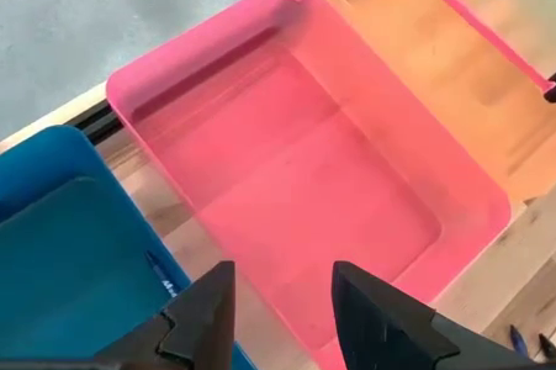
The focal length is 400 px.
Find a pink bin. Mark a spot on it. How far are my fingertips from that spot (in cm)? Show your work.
Where the fingertips would meet: pixel (291, 281), depth ≈ 11.0 cm
Pink bin: pixel (321, 173), depth ≈ 34.6 cm
Ahead = object depth − fingertip depth = 34.6 − 11.0 = 23.6 cm
Right of the fingertips ≈ 4.8 cm
Down from the fingertips ≈ -5.3 cm
Straight-line distance = √(ahead² + right² + down²) = √(23.6² + 4.8² + (-5.3)²) = 24.7 cm
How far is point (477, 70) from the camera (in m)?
0.40
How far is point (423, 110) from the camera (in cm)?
30.2
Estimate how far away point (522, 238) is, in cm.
35.8
